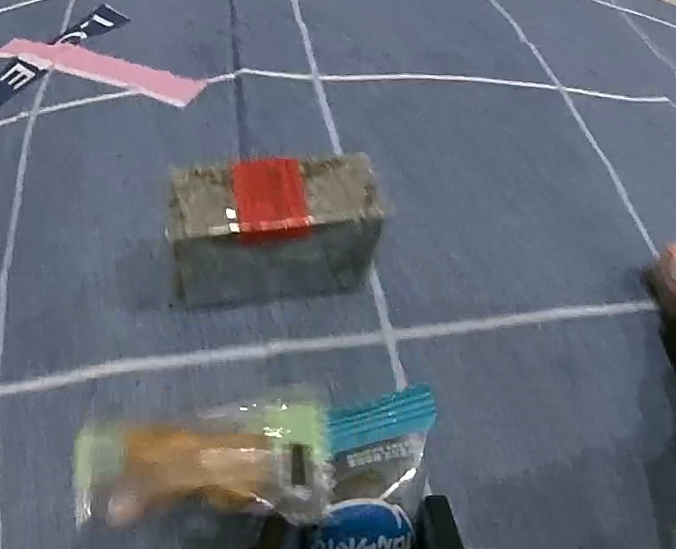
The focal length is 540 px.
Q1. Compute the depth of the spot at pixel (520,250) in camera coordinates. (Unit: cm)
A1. Around 18.9cm

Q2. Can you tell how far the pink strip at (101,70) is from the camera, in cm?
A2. Around 21.7cm

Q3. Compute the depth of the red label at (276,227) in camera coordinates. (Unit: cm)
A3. Around 13.7cm

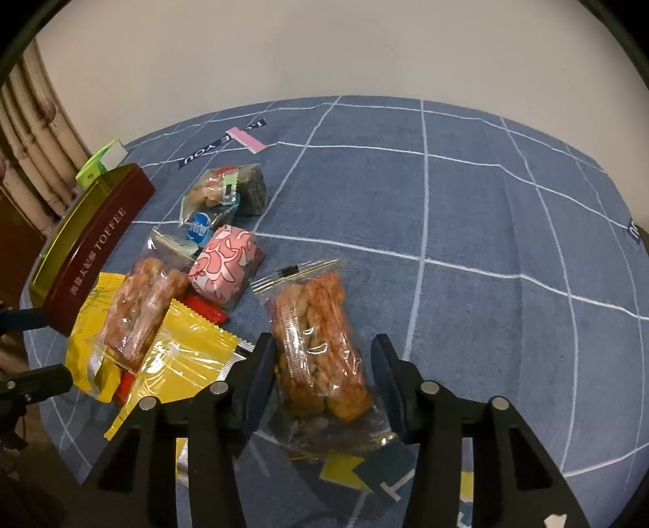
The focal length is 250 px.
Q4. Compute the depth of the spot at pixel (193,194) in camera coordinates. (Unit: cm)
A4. Around 17.1cm

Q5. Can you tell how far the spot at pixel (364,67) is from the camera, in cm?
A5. Around 27.1cm

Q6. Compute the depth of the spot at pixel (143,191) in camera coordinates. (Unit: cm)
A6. Around 25.1cm

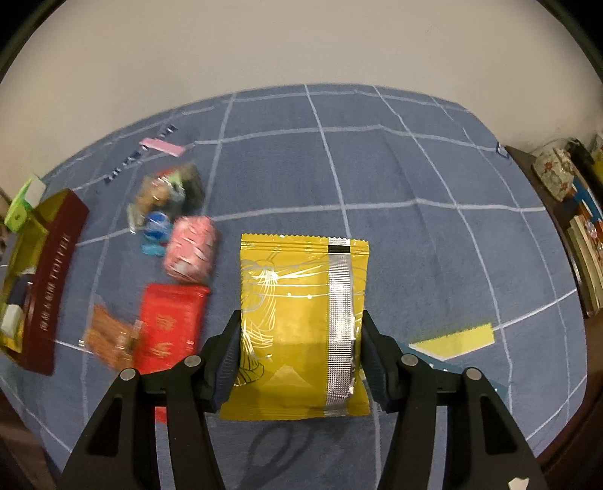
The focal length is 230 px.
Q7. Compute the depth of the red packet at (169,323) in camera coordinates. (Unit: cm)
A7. Around 13.9cm

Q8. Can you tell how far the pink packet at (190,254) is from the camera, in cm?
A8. Around 15.0cm

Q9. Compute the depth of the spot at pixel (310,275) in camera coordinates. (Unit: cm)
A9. Around 11.6cm

